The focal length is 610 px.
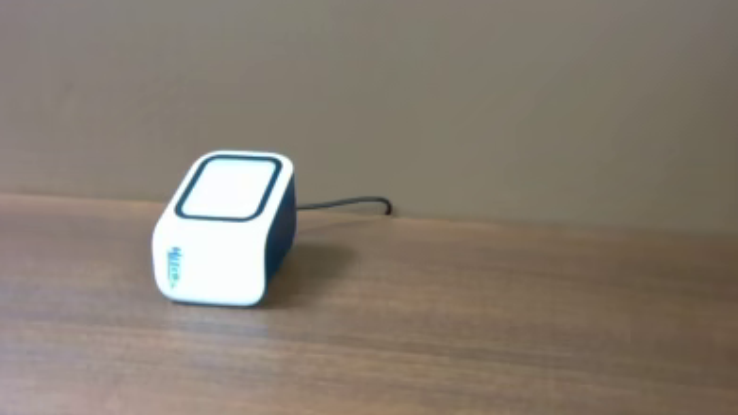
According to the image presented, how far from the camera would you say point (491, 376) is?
39.5 cm

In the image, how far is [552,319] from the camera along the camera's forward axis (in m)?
0.45

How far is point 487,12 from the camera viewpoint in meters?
0.55

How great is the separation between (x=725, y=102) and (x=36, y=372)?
590 millimetres

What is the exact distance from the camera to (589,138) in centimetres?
57.0

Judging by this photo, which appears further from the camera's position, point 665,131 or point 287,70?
point 287,70

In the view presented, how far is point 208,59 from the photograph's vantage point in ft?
2.05

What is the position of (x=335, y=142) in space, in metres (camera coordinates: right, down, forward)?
(-0.031, -0.065, 0.630)

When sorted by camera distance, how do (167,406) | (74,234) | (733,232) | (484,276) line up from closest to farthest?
(167,406) → (484,276) → (733,232) → (74,234)

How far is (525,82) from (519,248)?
155mm

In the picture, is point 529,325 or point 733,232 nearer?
point 529,325

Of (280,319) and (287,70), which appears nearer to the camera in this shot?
(280,319)

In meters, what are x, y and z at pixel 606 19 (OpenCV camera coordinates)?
(0.211, -0.166, 0.526)

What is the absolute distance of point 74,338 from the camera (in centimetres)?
46.0

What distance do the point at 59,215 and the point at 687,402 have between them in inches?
24.02

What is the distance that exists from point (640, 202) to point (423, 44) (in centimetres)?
26.3

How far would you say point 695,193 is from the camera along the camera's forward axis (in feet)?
1.86

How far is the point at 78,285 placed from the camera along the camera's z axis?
0.53 meters

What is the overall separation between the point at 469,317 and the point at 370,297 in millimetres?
83

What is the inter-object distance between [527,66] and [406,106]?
121 mm

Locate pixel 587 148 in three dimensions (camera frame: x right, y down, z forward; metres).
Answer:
(0.212, -0.058, 0.574)

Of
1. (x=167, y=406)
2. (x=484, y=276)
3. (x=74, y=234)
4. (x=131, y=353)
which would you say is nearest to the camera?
(x=167, y=406)

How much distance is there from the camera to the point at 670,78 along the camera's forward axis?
20.95 inches
